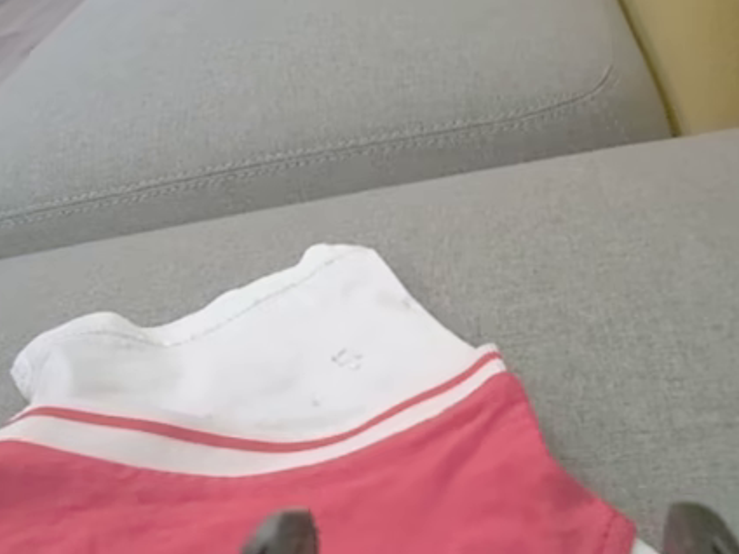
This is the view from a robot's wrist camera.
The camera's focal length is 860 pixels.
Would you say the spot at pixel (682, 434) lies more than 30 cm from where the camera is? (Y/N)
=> N.
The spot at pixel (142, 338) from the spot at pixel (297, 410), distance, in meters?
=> 0.071 m.
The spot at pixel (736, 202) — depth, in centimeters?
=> 30.3 cm.
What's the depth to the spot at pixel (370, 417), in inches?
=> 9.1 in.
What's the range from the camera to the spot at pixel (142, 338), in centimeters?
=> 29.0 cm.
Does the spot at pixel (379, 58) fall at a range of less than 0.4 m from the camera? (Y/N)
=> N.
